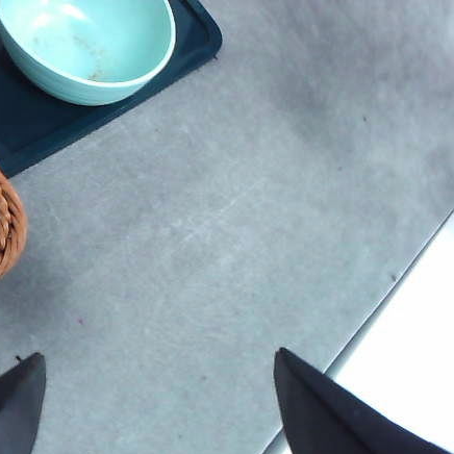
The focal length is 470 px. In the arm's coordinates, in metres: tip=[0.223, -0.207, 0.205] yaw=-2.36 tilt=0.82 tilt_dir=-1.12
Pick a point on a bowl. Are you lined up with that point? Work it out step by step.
Bowl: at (90, 52)
Going straight down, the gripper lands at: (64, 415)
Gap right in the picture: about -0.003 m
Gap up in the picture: about 0.259 m
Picture right, in the arm's axes = (cos(yaw), sin(yaw)) = (cos(-2.36), sin(-2.36)) = (-0.710, -0.704)
Picture up, in the arm's axes = (-sin(yaw), cos(yaw)) = (0.704, -0.710)
Move = gap right * picture right + gap up * picture up = -0.003 * (-0.710, -0.704) + 0.259 * (0.704, -0.710) = (0.184, -0.182) m
New position = tip + move = (0.223, -0.207) + (0.184, -0.182) = (0.407, -0.389) m
Distance to move = sqrt(0.184^2 + (-0.182)^2) = 0.259 m
Lined up (within 0.02 m)? 0.259 >= 0.02, so no
